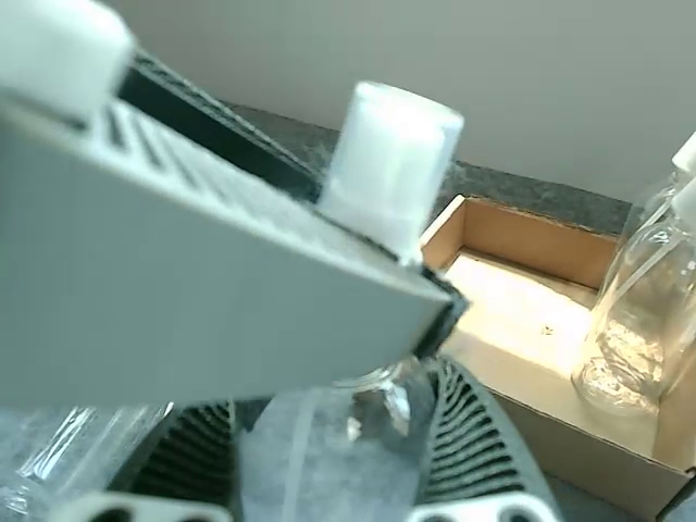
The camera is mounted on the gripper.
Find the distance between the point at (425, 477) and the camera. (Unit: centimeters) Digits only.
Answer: 8
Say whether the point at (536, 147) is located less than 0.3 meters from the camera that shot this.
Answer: nope
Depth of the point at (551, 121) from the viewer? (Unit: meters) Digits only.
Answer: 0.42
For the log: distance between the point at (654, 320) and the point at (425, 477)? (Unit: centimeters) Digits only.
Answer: 25
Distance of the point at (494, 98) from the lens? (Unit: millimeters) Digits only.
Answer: 430
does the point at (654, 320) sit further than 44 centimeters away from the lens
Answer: nope
